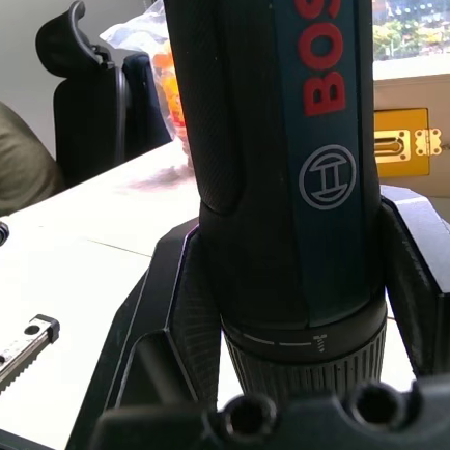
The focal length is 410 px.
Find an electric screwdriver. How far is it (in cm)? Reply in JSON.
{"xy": [270, 27], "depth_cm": 5.8}
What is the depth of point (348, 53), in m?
0.06
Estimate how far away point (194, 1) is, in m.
0.06
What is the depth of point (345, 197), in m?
0.07
